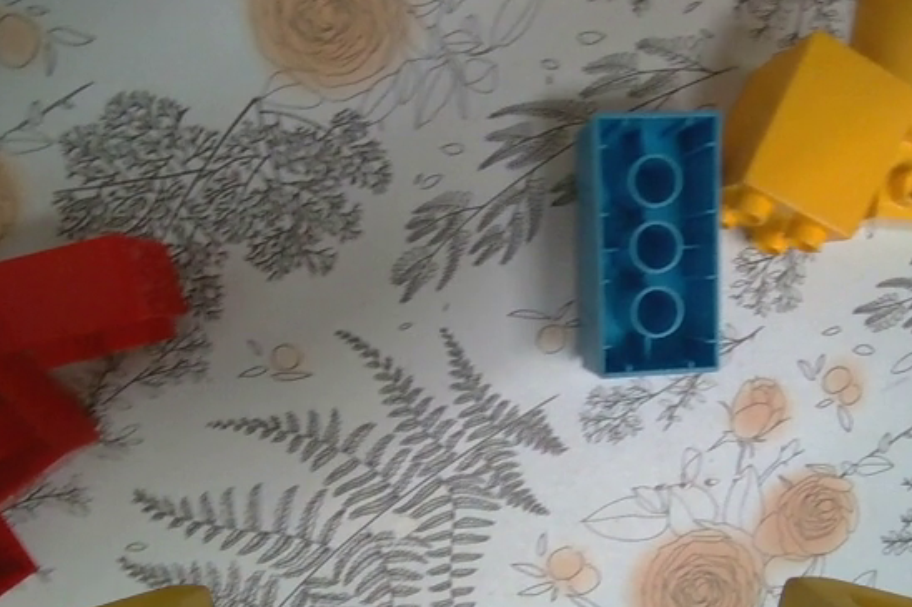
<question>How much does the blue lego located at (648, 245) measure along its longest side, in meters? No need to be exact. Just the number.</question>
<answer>0.06</answer>
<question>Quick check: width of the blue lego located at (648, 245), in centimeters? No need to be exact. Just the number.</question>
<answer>3</answer>
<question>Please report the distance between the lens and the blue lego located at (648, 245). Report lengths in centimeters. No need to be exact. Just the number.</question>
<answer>17</answer>
